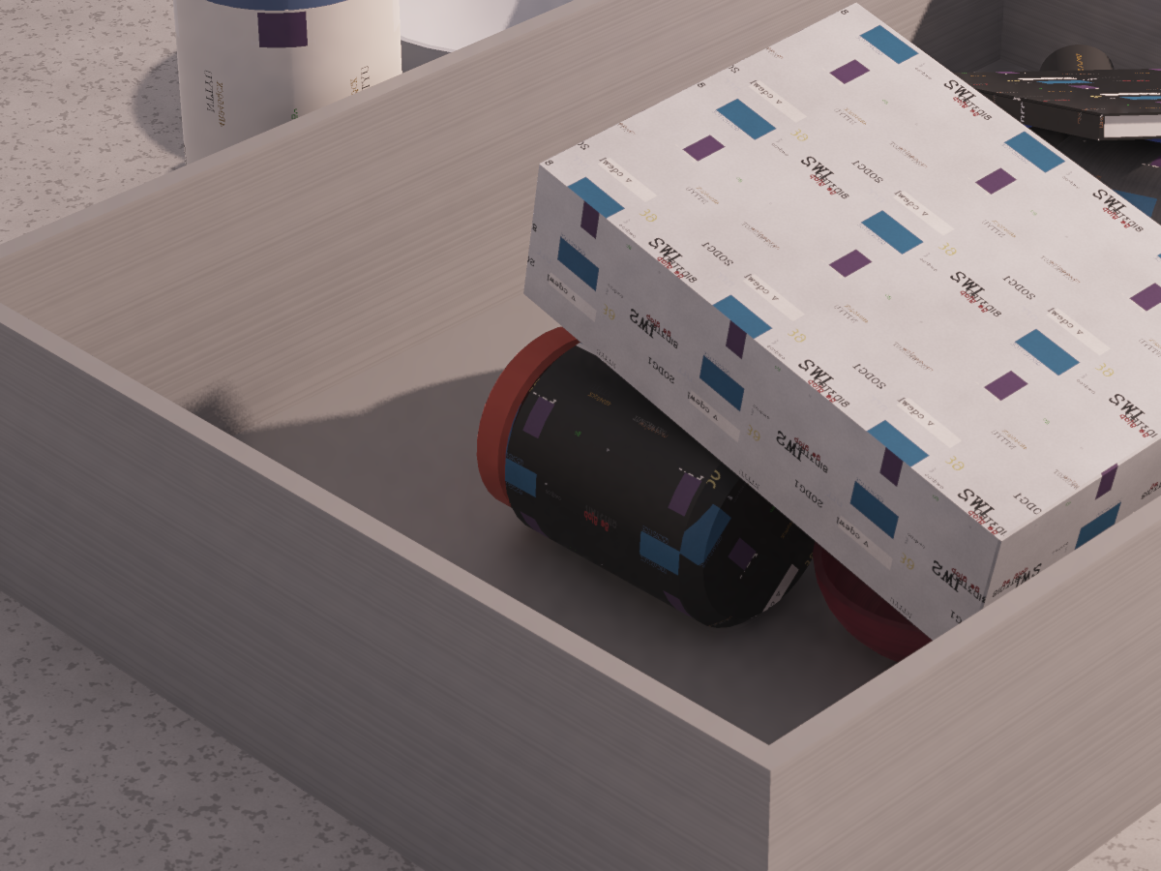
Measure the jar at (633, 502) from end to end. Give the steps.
Physical span ≈ 12.6 cm
Opposite edges: (495, 384), (762, 611)
Span in the image = √((762 - 495)² + (611 - 384)²) = 350 px
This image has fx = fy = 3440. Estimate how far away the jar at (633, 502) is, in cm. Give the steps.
Depth = focal length × physical span / span in the image = 3440 × 12.6 / 350 = 123.8 cm
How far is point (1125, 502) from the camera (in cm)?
112.6
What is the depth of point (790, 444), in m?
1.135
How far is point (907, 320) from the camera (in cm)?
113.9
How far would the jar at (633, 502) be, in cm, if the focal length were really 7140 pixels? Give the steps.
Depth = focal length × physical span / span in the image = 7140 × 12.6 / 350 = 257.0 cm
